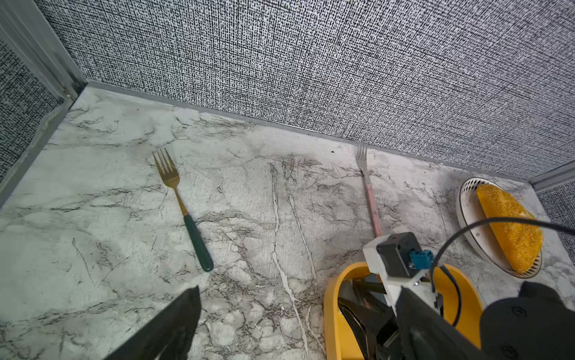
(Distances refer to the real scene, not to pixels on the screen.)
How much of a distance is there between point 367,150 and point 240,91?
29.3 centimetres

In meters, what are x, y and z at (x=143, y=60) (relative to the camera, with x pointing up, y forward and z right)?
(0.196, 0.343, -0.257)

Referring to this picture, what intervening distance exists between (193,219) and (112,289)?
113 millimetres

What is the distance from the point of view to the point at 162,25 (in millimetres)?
304

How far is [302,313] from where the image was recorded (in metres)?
0.286

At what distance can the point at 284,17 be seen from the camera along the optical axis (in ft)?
0.971

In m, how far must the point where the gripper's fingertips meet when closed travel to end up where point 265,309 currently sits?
0.216

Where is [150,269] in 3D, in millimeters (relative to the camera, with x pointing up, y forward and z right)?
(-105, 260, -186)

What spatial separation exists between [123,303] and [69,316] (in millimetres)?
49

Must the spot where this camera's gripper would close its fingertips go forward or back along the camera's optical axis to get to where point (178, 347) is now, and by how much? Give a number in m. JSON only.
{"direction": "back", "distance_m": 0.017}

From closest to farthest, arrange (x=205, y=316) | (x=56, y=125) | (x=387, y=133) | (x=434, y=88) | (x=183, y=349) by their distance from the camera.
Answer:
(x=183, y=349) → (x=205, y=316) → (x=56, y=125) → (x=434, y=88) → (x=387, y=133)

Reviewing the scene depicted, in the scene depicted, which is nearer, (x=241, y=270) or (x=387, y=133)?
(x=241, y=270)

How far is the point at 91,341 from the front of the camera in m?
0.220

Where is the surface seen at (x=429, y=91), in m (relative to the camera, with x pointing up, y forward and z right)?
(0.164, 0.388, 0.261)

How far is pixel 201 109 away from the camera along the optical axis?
1.277ft

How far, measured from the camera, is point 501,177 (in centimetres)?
57.8

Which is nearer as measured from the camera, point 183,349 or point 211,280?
point 183,349

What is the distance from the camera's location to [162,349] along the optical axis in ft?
0.238

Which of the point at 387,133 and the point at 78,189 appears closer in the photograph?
the point at 78,189

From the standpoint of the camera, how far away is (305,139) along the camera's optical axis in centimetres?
42.1

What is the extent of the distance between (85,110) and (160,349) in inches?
16.35

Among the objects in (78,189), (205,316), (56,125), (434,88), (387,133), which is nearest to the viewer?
(205,316)

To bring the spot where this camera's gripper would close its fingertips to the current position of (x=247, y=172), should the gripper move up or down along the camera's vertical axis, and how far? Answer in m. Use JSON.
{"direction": "up", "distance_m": 0.068}

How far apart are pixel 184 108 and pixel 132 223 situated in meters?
0.209

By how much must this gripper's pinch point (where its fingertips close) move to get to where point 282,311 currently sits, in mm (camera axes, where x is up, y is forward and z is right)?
(-117, 185, -16)

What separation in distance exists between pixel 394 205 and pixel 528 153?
42.9cm

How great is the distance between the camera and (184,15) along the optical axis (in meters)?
0.294
